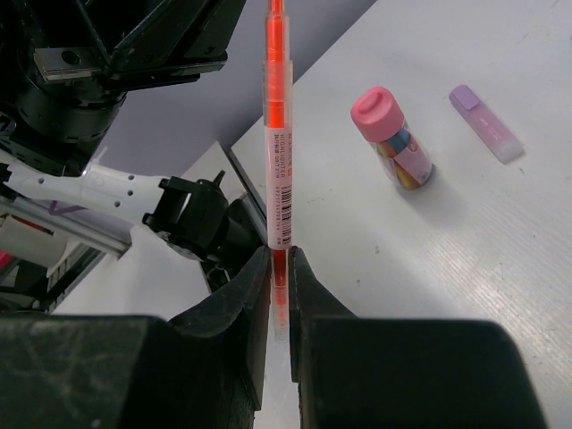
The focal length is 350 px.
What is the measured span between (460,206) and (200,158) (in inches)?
20.30

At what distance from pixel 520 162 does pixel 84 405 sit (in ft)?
1.30

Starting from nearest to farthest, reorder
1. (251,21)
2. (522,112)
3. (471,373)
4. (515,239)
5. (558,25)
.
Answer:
(471,373) < (515,239) < (522,112) < (558,25) < (251,21)

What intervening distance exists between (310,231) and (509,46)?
325 millimetres

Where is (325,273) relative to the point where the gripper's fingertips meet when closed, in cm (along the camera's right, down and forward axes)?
(4.3, 5.3, 26.3)

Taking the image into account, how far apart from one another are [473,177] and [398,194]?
0.263 ft

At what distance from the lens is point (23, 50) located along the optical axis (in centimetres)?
18.4

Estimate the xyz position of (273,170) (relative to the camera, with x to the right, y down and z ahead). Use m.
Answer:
(-0.007, -0.015, 0.126)

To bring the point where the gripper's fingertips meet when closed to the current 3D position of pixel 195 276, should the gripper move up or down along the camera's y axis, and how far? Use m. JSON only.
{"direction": "down", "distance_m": 0.081}

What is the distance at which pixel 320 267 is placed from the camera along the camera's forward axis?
16.54 inches

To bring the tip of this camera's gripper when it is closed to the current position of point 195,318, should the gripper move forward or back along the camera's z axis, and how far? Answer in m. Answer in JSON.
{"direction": "back", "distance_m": 0.072}

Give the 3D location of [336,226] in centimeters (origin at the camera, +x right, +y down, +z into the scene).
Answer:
(5.3, 1.8, 43.6)

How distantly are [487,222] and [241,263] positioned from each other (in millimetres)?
296

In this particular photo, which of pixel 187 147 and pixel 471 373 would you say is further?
pixel 187 147

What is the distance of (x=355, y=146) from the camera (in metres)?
0.48

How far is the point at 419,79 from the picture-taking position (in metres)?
0.47

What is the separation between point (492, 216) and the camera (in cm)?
33.0

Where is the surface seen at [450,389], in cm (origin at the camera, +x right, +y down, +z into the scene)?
(1.4, 1.5, 3.0)

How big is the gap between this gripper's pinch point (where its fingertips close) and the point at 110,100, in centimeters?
13.9

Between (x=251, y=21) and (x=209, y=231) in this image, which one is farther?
(x=251, y=21)

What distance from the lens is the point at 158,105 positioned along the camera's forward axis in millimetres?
624

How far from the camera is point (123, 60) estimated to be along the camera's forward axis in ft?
0.42

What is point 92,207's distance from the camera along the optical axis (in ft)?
1.36

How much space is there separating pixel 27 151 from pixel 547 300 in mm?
404

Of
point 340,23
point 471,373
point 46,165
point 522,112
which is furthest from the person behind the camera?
point 340,23

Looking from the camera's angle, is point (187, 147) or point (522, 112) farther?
point (187, 147)

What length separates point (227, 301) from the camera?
0.291 feet
